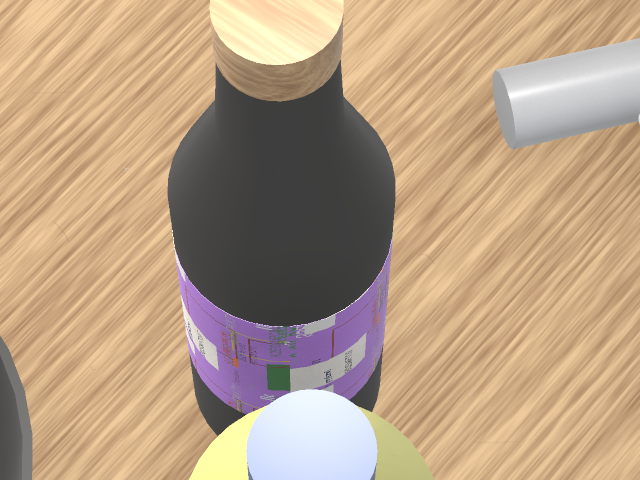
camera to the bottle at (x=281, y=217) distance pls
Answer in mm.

537

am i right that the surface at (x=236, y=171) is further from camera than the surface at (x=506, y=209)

no

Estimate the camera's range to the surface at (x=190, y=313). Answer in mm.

609

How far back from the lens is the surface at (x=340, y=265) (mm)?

555

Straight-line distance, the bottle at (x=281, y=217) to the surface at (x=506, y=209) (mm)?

196

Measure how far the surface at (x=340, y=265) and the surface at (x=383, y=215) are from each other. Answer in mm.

18

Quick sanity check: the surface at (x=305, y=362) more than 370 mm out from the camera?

yes

